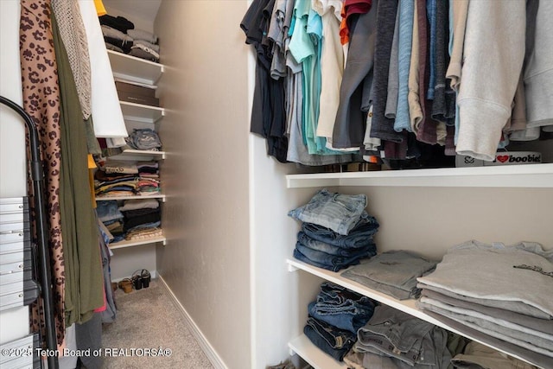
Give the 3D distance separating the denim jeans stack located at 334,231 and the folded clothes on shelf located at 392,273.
Approx. 23.8cm
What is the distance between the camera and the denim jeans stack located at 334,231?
Approx. 104.3cm
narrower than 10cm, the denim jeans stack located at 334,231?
No
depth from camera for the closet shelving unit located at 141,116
Approx. 233.3cm
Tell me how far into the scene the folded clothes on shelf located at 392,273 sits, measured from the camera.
Approx. 95.0cm
